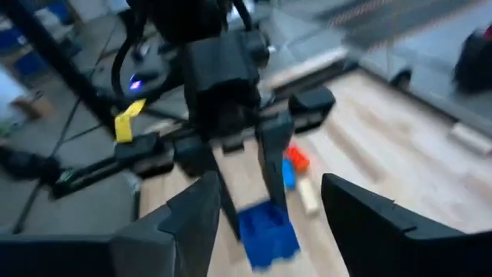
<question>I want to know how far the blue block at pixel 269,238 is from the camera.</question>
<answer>17.7 cm.</answer>
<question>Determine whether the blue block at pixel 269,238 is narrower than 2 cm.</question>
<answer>No.</answer>
